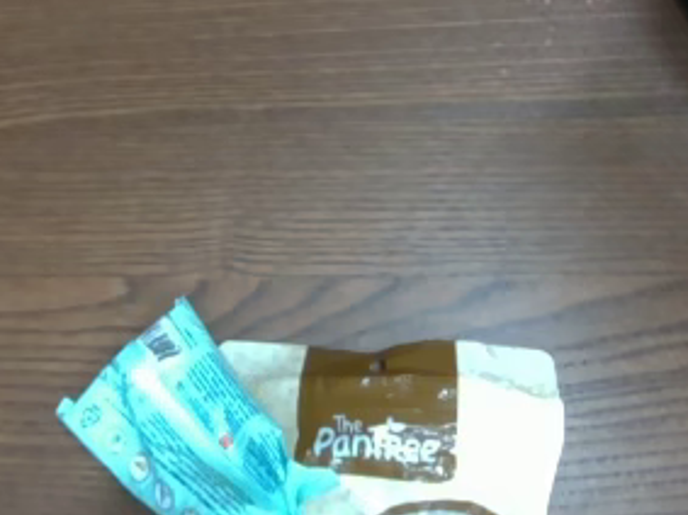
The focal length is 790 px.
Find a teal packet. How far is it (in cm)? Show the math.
Pixel: (166, 421)
Edges: (142, 501), (253, 404)
Size in the image = √((253 - 142)² + (501 - 404)²) = 147 px
Real size ≈ 6.4 cm
Depth = focal length · real size / size in the image = 790 · 6.4 / 147 = 34.4 cm
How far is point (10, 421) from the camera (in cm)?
38.1
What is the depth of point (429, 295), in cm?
37.4
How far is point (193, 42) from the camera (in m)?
0.41
